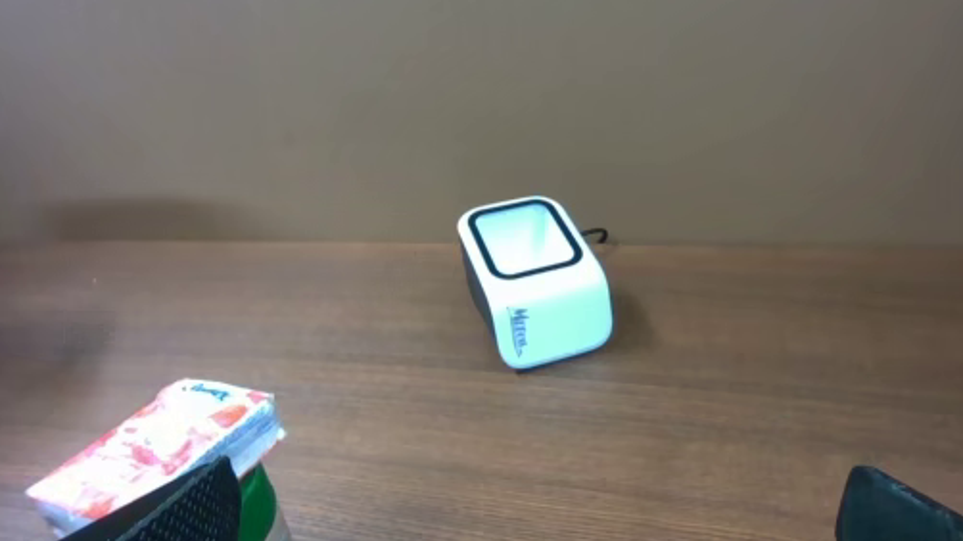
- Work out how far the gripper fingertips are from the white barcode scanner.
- I estimate 35 centimetres.
